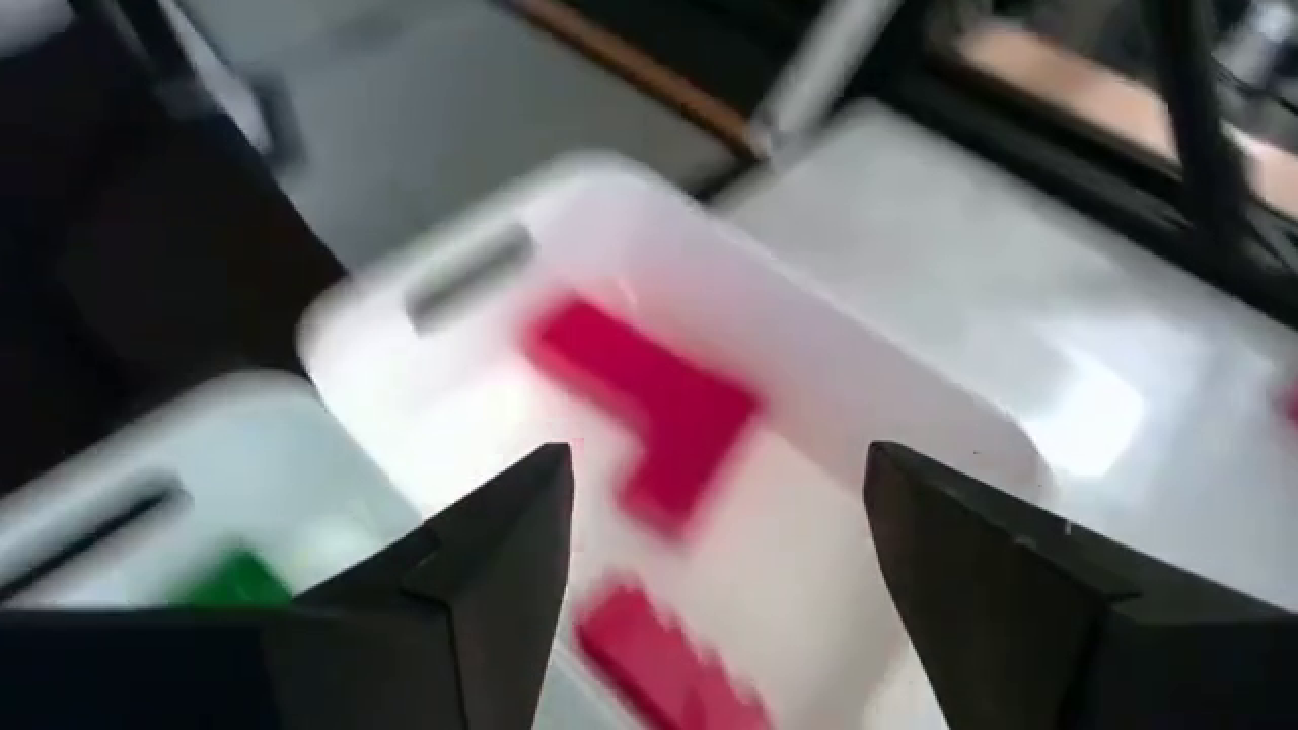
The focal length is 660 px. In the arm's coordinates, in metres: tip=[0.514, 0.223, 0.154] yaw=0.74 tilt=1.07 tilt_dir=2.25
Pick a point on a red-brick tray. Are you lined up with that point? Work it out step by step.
Red-brick tray: at (954, 434)
Going straight down, the gripper lands at: (640, 671)
Offset right in the image ≈ 0.106 m
Offset up in the image ≈ 0.074 m
Image right, in the arm's axes = (cos(yaw), sin(yaw)) = (cos(0.74), sin(0.74)) = (0.738, 0.674)
Image up, in the arm's axes = (-sin(yaw), cos(yaw)) = (-0.674, 0.738)
Move = offset right × image right + offset up × image up = 0.106 × (0.738, 0.674) + 0.074 × (-0.674, 0.738) = (0.028, 0.126) m
Target = tip + move = (0.514, 0.223) + (0.028, 0.126) = (0.542, 0.349) m
Distance to move = √(0.028² + 0.126²) = 0.129 m
Lined up (within 0.02 m)? 0.129 ≥ 0.02, so no
